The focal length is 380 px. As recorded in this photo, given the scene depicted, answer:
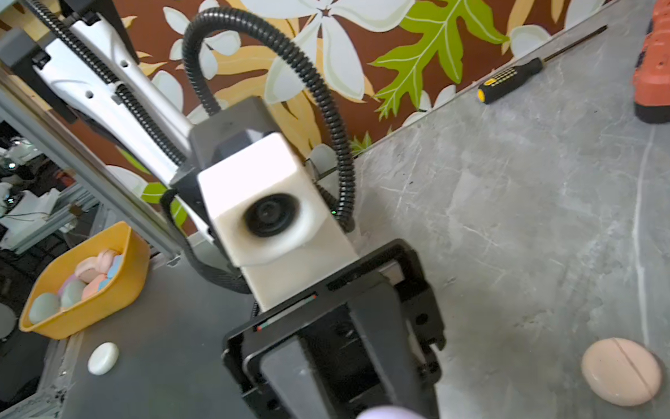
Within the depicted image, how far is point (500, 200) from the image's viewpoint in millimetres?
467

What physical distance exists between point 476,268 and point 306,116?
0.377 metres

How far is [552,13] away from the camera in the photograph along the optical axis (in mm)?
665

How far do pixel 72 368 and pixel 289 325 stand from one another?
680mm

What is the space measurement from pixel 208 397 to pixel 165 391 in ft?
0.270

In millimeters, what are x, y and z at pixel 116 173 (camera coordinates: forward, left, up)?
(626, 359, 52)

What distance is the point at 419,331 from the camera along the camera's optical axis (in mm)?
185

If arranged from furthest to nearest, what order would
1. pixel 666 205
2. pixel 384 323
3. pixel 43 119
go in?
pixel 43 119
pixel 666 205
pixel 384 323

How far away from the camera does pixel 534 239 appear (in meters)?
0.415

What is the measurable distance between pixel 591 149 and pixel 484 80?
28.2cm

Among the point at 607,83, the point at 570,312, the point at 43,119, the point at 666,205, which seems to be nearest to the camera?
the point at 570,312

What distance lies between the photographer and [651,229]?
14.49 inches

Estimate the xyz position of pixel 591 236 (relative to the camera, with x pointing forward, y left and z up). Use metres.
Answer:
(0.390, -0.258, -0.027)

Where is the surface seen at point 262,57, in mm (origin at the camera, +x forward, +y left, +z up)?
(589, 109, 207)

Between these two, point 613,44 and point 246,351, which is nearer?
point 246,351

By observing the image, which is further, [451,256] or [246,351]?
[451,256]

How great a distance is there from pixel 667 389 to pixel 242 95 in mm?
594

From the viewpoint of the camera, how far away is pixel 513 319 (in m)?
0.369

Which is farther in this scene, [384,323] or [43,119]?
[43,119]

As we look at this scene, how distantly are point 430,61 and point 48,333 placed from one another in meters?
0.814

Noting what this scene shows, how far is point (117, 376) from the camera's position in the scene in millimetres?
568

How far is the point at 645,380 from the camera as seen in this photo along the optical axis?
0.279 m

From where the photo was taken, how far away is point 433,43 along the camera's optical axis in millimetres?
644
